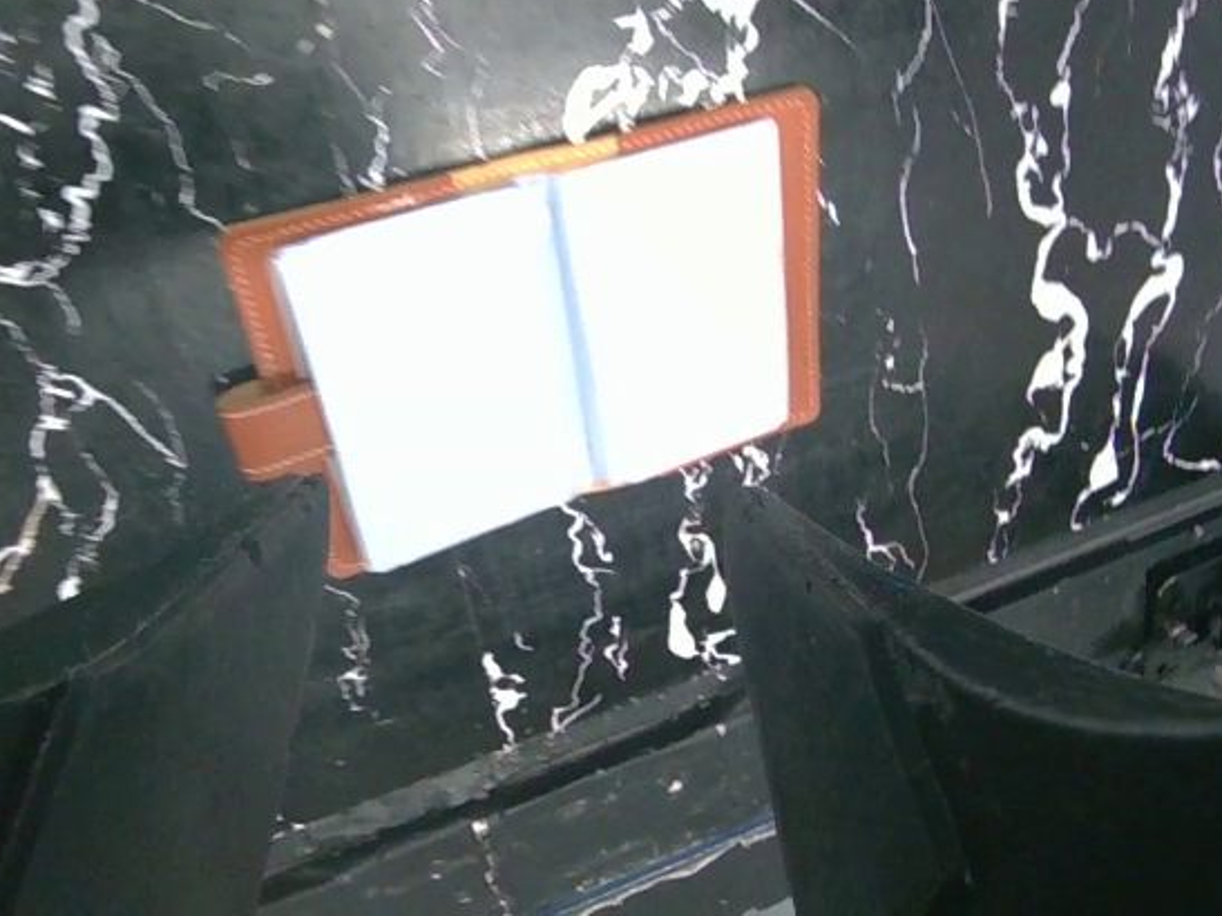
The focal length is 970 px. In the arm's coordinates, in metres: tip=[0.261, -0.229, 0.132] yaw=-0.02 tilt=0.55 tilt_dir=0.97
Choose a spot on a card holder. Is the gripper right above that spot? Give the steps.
Card holder: at (273, 403)
Going straight down, the gripper lands at: (396, 298)
Error right in the picture ~ -0.033 m
Error up in the picture ~ -0.024 m
Picture right, in the arm's axes = (cos(yaw), sin(yaw)) = (cos(-0.02), sin(-0.02)) = (1.000, -0.020)
Picture up, in the arm's axes = (-sin(yaw), cos(yaw)) = (0.020, 1.000)
Move = error right * picture right + error up * picture up = -0.033 * (1.000, -0.020) + (-0.024) * (0.020, 1.000) = (-0.033, -0.023) m
New position = tip + move = (0.261, -0.229) + (-0.033, -0.023) = (0.228, -0.252) m
Length of the move = sqrt((-0.033)**2 + (-0.023)**2) = 0.040 m
Lined up (within 0.02 m)? 0.040 >= 0.02, so no
